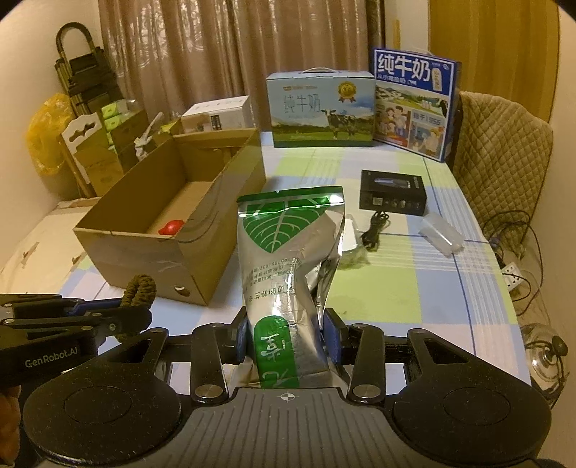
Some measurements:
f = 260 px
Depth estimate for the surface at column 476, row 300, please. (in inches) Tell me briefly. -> I'd say 12.4 inches.
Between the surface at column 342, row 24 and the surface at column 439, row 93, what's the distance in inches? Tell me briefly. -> I get 40.2 inches.
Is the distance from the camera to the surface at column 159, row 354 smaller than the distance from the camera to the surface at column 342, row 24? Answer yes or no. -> yes
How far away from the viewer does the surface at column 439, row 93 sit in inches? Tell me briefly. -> Roughly 19.2 inches from the viewpoint.
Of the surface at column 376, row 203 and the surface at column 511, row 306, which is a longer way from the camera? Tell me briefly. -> That would be the surface at column 376, row 203.
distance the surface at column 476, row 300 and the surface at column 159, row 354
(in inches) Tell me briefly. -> Roughly 15.8 inches.
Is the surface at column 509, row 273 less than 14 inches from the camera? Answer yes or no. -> no
